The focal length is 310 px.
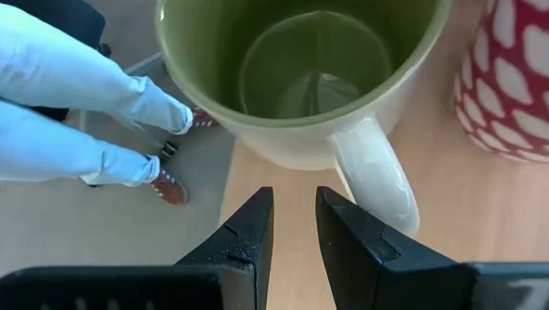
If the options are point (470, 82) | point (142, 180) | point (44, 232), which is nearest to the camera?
point (470, 82)

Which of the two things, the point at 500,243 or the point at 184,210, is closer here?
the point at 500,243

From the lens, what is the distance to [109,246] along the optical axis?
1.077m

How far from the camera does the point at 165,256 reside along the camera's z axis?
103.3 centimetres

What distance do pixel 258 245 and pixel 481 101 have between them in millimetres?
100

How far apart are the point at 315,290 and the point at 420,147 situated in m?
0.088

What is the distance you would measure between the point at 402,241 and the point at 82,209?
4.312 feet

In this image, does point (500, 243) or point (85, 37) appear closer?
point (500, 243)

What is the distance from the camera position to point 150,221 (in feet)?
3.510

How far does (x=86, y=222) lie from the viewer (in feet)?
3.655

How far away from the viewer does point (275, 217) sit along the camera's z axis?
0.156 m

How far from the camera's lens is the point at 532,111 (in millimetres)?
90

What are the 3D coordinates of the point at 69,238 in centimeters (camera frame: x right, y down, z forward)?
(-76.4, 31.1, 111.3)

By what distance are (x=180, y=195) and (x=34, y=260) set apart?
2.086 ft

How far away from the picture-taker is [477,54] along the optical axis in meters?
0.105

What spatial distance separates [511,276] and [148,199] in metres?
1.172

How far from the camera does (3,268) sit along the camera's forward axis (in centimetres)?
114.7

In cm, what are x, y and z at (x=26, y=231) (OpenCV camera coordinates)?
(-96.2, 29.6, 115.8)

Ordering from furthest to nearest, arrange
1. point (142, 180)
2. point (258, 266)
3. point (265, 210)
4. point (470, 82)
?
1. point (142, 180)
2. point (470, 82)
3. point (265, 210)
4. point (258, 266)

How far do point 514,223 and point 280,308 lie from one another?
115 millimetres

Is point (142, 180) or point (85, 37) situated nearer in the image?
point (85, 37)

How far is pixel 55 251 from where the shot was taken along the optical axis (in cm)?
111.4

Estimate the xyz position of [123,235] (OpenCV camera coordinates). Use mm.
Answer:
(-540, 286, 1078)
